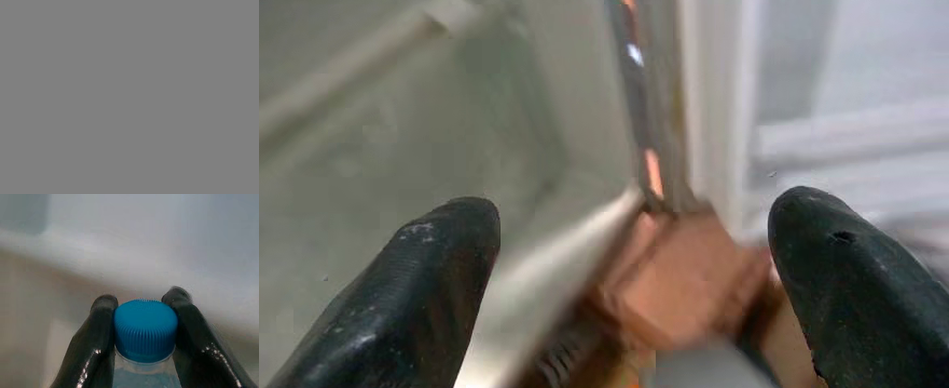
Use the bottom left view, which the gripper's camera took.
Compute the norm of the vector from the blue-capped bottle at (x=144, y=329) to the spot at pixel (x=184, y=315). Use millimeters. Somewhere around 18 millimeters.
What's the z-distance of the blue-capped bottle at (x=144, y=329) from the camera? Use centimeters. Close to 6.6 centimeters.
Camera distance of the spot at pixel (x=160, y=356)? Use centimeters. Its depth is about 6.8 centimeters.
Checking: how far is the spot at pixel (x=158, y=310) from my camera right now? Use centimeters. Somewhere near 7.5 centimeters.
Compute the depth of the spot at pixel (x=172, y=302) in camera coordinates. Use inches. Somewhere near 3.2 inches.
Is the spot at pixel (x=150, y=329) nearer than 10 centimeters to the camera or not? yes
